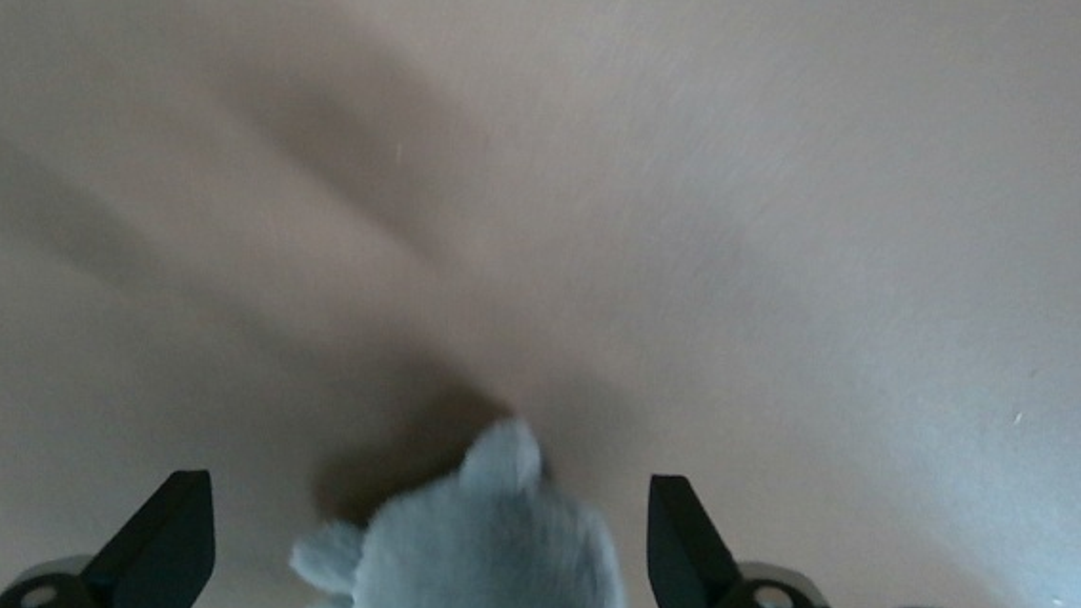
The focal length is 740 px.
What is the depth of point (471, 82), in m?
0.20
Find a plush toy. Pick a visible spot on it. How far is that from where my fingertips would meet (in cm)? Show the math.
Where the fingertips would meet: at (430, 516), depth: about 16.4 cm
Plush toy: at (471, 572), depth: about 19.8 cm
Forward = object depth - fingertip depth = 19.8 - 16.4 = 3.4 cm
Right of the fingertips: about 0.9 cm
Down from the fingertips: about 2.8 cm
Straight-line distance = sqrt(forward^2 + right^2 + down^2) = sqrt(3.4^2 + 0.9^2 + 2.8^2) = 4.5 cm
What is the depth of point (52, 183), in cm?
19.2
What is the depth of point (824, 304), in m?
0.24
